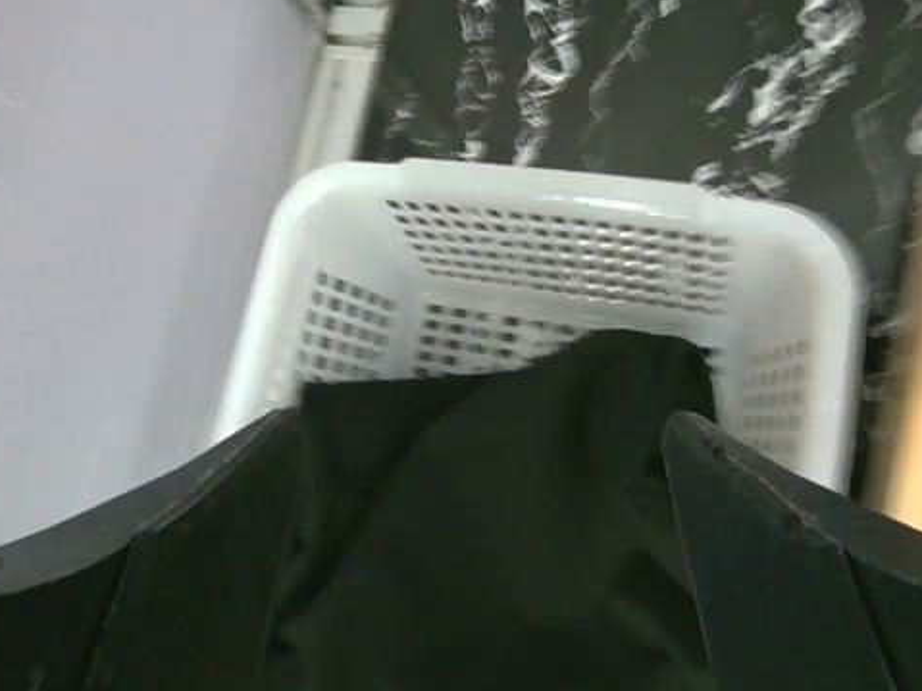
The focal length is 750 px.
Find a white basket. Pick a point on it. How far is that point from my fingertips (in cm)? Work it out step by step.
Where the fingertips would meet: at (489, 428), depth ≈ 14.9 cm
White basket: at (416, 266), depth ≈ 42.6 cm
Forward = object depth - fingertip depth = 42.6 - 14.9 = 27.7 cm
Right of the fingertips ≈ -4.5 cm
Down from the fingertips ≈ -5.5 cm
Straight-line distance = sqrt(forward^2 + right^2 + down^2) = sqrt(27.7^2 + (-4.5)^2 + (-5.5)^2) = 28.6 cm
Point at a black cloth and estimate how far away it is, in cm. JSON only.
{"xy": [486, 622], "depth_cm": 32.5}
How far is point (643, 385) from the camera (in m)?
0.288
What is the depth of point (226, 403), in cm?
35.7
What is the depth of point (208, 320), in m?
0.510
